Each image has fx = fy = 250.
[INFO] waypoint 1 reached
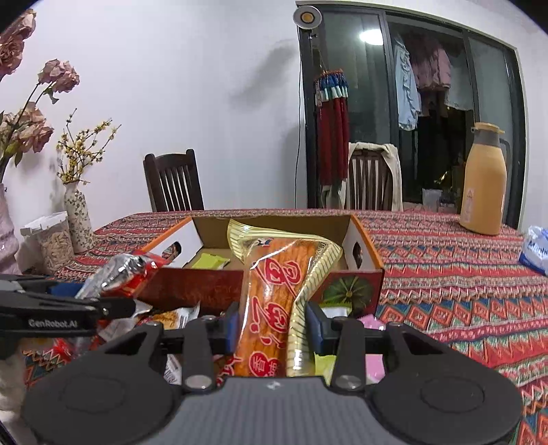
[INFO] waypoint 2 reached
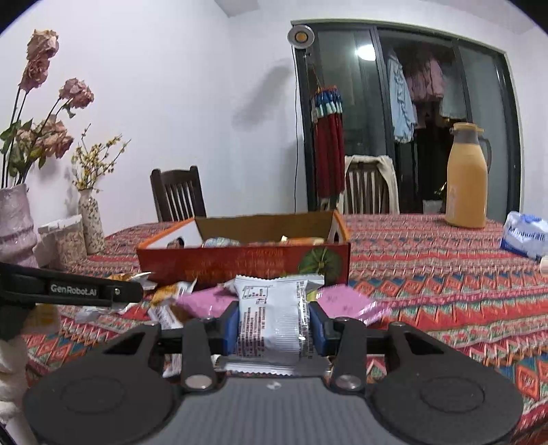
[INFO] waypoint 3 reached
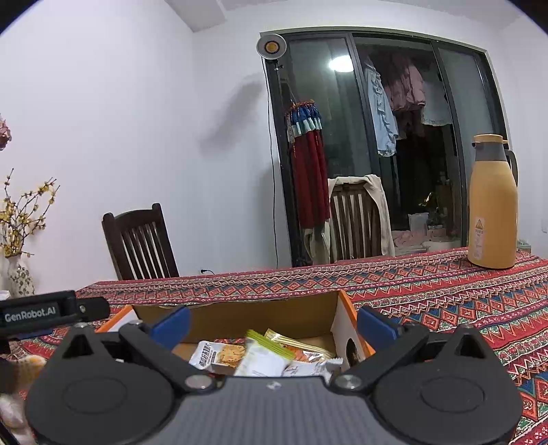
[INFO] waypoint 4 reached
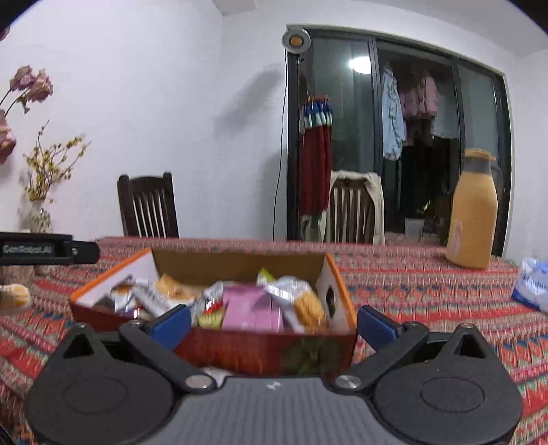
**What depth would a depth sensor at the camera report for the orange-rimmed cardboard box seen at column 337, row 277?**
31.7 centimeters.

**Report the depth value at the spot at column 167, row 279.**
32.6 centimeters.

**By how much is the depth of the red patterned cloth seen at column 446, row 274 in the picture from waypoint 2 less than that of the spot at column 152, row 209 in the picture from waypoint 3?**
79.5 centimeters.

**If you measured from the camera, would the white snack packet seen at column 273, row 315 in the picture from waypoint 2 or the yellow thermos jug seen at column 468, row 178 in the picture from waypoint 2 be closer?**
The white snack packet.

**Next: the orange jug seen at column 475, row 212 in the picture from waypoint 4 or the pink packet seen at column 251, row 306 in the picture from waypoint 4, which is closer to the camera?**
The pink packet.

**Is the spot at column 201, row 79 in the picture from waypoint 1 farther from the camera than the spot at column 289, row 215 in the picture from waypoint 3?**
No.

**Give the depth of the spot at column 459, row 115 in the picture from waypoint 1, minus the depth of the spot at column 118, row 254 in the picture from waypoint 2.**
208.8 centimeters.

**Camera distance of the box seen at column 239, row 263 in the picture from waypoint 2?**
34.3 centimeters.

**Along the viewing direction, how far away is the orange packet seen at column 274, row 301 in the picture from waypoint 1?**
13.3 centimeters.

